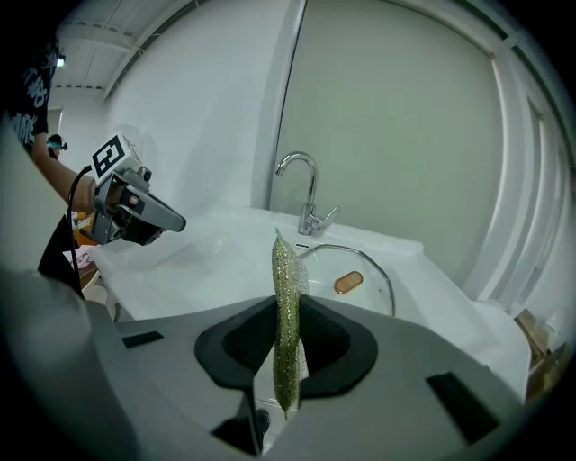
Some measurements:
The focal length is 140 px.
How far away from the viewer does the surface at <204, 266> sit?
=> about 14.2 inches
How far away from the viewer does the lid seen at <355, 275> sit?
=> about 11.1 inches
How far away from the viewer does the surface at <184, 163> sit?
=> about 23.0 inches
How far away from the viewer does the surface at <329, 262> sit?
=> about 17.0 inches
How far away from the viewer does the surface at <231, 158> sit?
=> about 20.4 inches
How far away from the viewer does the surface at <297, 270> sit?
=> about 4.6 inches
